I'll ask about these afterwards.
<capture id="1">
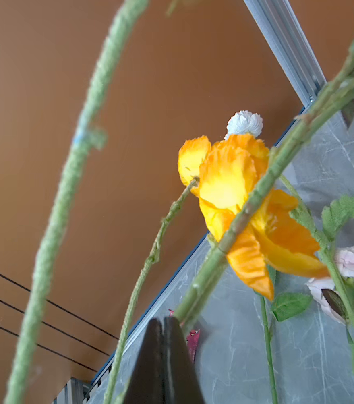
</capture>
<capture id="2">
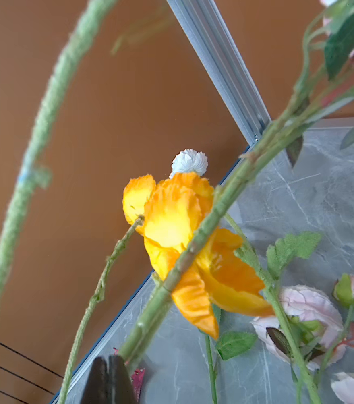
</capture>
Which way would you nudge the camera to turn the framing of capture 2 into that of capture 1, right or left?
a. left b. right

a

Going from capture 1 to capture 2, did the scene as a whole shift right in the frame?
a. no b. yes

a

